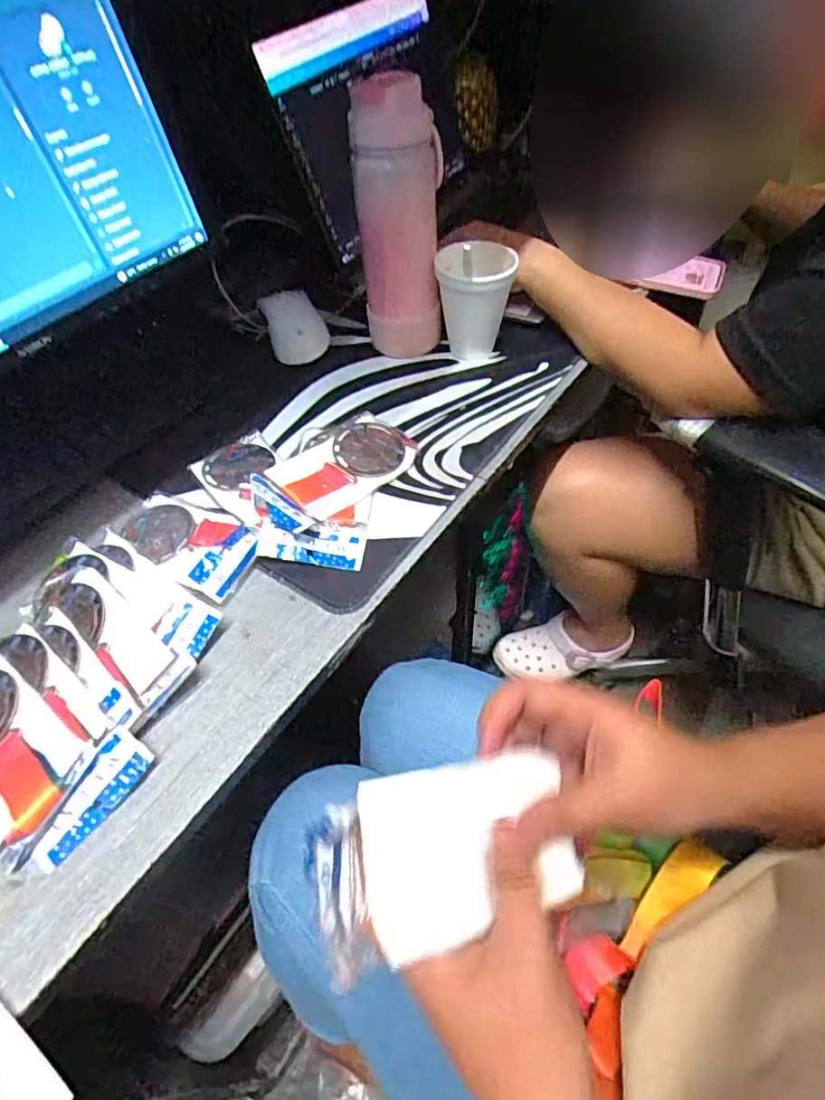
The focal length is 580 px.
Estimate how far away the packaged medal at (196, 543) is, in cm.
45.5
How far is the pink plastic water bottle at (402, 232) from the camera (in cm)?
53.7
